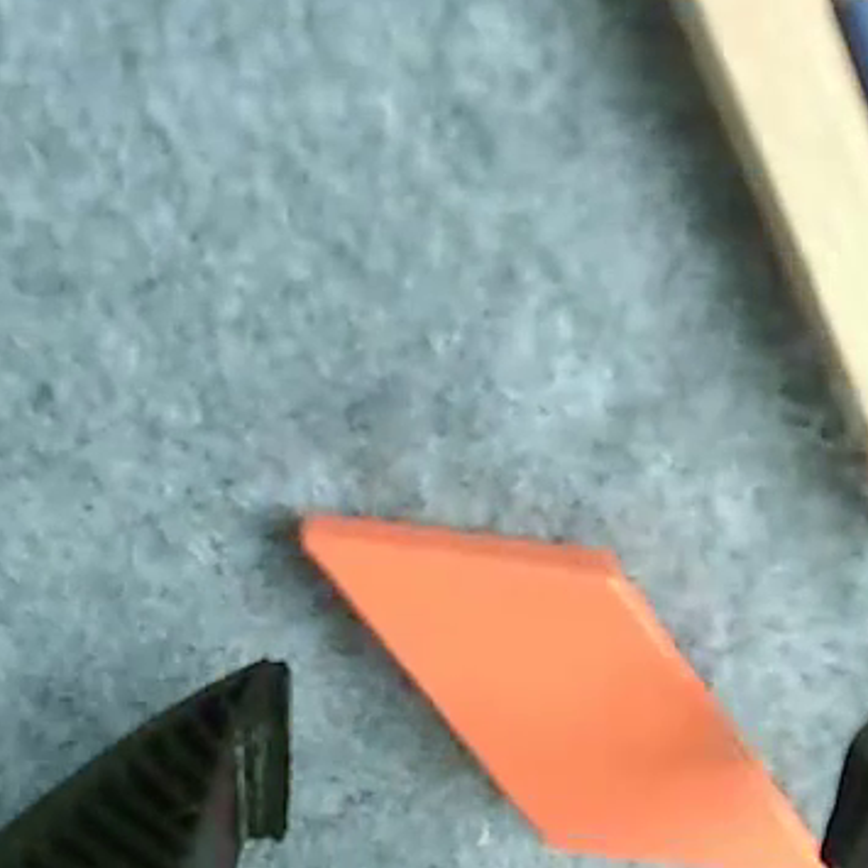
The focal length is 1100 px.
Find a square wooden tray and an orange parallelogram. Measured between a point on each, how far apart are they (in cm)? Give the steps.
Square wooden tray: at (798, 221), depth ~ 10.3 cm
Orange parallelogram: at (553, 683), depth ~ 11.8 cm
Gap in the image plane ~ 5.0 cm
Depth gap = 11.8 - 10.3 = 1.5 cm
Total distance = sqrt(gap in the image plane**2 + depth gap**2) = sqrt(5.0**2 + 1.5**2) = 5.2 cm
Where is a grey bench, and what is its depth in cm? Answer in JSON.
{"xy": [42, 265], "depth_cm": 11.0}
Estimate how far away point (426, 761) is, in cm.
13.2
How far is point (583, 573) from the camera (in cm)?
11.4
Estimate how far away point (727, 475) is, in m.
0.119
